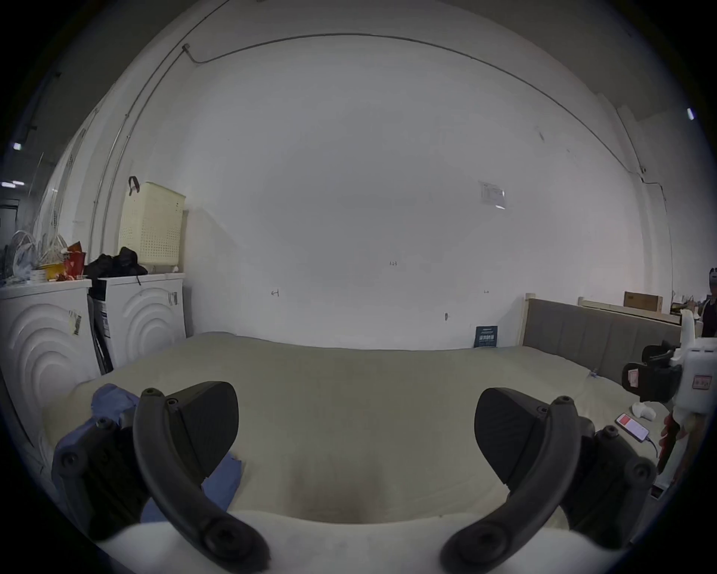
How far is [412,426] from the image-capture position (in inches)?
18.39

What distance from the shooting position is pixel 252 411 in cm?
46.9

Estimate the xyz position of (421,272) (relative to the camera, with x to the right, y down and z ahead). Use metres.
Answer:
(0.346, -0.087, 1.136)

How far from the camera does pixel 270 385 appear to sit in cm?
62.4

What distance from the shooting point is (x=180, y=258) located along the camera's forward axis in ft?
3.533

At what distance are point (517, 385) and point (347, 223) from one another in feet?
3.614

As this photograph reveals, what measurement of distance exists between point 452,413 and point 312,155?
137.6 centimetres

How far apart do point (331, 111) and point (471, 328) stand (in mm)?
1623

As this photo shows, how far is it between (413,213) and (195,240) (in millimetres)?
1351

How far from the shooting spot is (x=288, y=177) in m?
1.067

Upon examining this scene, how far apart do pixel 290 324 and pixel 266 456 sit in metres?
0.843

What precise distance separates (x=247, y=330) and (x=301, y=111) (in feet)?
4.682

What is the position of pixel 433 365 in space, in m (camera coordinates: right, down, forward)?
(0.336, 0.353, 0.886)

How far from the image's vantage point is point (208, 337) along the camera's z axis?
96.0cm

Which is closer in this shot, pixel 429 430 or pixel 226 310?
pixel 429 430

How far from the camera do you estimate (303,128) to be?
104.2 cm

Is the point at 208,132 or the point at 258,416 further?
the point at 208,132

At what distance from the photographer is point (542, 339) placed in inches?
35.61

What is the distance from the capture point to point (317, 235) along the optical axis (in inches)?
43.41

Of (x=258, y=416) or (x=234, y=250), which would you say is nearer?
(x=258, y=416)

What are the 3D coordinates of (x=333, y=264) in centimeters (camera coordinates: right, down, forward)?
(-13.5, -12.5, 111.6)
